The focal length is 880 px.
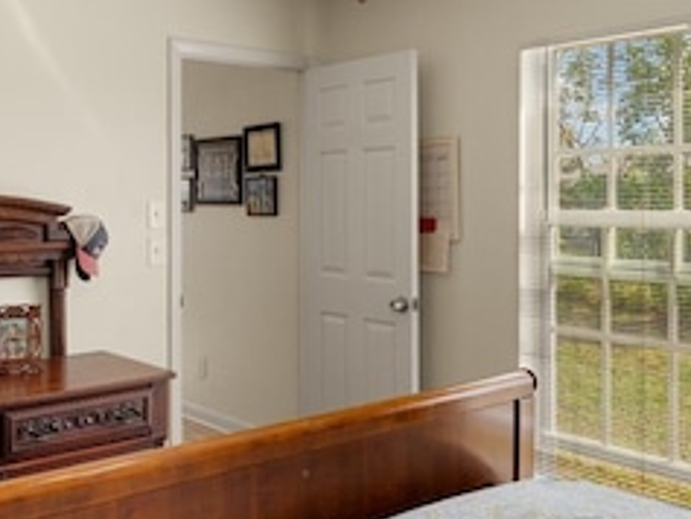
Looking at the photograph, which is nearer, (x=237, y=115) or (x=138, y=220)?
(x=138, y=220)

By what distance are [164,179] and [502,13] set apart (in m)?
1.66

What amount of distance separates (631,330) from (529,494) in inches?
58.6

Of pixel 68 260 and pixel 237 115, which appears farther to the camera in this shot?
pixel 237 115

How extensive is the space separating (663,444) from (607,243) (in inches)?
30.4

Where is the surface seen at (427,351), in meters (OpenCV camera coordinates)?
(0.37, 0.40, 4.09)

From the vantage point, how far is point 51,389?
3.04 m

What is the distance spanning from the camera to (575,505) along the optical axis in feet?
6.87

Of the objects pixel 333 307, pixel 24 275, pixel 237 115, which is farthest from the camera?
pixel 237 115

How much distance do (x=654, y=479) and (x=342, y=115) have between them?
2.09 meters

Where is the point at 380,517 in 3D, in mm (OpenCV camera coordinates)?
(81, 609, 2181)

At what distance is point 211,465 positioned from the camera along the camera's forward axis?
5.98 feet

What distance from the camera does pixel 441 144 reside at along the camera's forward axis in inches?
157

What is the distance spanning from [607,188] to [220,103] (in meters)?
2.69

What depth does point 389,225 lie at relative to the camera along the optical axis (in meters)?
4.03

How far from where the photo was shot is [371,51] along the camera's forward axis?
14.1 feet

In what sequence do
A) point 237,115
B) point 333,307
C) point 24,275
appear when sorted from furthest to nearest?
point 237,115, point 333,307, point 24,275

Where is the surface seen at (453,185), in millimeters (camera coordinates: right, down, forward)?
(480, -345, 3936)

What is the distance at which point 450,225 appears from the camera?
3.95 m

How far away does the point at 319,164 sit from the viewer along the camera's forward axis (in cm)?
443

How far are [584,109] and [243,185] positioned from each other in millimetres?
2288

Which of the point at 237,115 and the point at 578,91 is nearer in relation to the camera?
the point at 578,91

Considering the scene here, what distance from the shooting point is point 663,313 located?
3.35 metres
